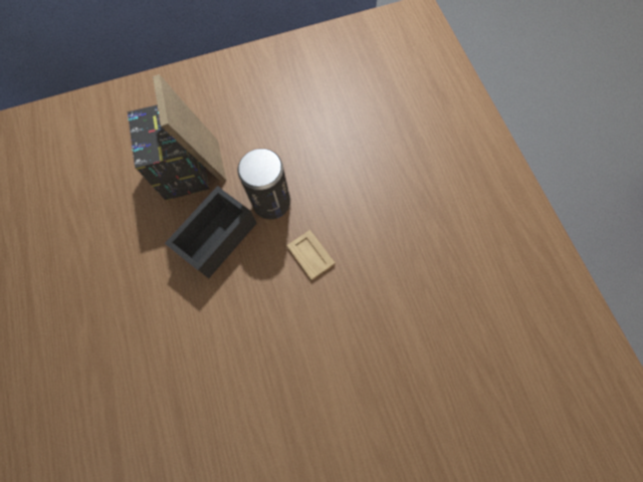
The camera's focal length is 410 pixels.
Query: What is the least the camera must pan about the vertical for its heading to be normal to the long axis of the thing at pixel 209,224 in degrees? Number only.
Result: 53
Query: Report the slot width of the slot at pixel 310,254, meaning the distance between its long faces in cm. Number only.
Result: 2.3
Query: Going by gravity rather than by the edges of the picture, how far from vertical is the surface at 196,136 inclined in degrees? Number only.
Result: 11
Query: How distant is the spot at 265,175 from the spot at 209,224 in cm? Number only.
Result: 16.1
